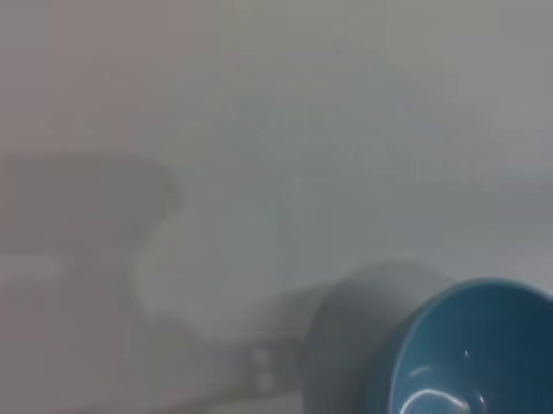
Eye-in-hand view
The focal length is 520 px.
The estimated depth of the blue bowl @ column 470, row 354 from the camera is 0.314 m.
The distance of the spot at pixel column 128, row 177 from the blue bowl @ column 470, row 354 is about 0.229 m.
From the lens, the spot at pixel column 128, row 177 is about 0.316 m away.
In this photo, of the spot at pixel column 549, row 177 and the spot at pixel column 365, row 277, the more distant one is the spot at pixel column 549, row 177.
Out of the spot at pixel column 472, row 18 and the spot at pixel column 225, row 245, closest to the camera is the spot at pixel column 225, row 245.
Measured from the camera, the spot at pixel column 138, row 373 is 0.282 m away.
